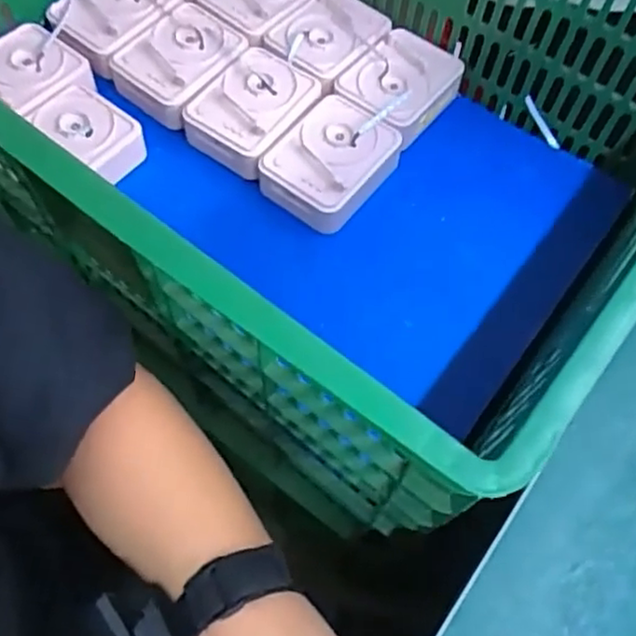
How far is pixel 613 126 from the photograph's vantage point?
26.28 inches

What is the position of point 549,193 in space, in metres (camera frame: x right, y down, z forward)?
(0.238, -0.129, 0.678)

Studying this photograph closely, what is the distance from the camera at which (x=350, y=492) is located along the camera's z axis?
589 millimetres

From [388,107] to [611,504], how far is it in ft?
1.432

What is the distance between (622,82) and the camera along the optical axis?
62.4 centimetres

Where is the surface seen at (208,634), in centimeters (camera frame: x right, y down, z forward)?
(-5.0, 14.4, 31.9)

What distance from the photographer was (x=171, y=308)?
0.513 m

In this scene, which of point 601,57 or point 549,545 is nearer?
point 549,545

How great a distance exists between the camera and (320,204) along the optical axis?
24.79 inches

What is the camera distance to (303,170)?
2.114ft

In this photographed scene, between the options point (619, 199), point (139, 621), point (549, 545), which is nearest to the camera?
point (139, 621)

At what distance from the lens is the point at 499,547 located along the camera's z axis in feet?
1.259

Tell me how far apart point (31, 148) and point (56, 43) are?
366 mm

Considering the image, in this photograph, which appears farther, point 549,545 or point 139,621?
point 549,545

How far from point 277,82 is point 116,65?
6.71 inches

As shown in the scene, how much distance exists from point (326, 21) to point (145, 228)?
45.2cm

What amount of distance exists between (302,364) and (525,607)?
0.181m

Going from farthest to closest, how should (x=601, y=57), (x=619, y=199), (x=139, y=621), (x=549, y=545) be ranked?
(x=619, y=199) > (x=601, y=57) > (x=549, y=545) > (x=139, y=621)

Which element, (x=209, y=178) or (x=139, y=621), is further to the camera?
(x=209, y=178)

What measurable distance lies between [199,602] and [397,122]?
1.630 feet

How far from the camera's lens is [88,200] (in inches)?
15.15

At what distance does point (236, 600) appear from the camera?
1.038 feet

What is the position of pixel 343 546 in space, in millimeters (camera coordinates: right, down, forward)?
(27, 231, 703)
